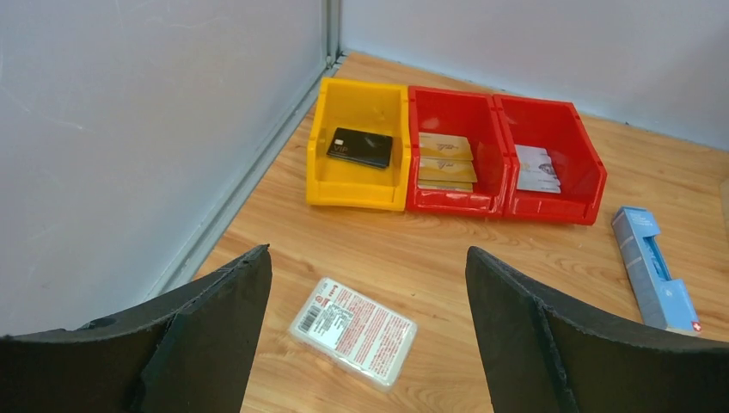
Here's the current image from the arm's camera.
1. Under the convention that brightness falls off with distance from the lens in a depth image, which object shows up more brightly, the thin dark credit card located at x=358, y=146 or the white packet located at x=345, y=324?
The white packet.
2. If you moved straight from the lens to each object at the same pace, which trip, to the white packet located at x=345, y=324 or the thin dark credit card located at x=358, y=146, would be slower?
The thin dark credit card.
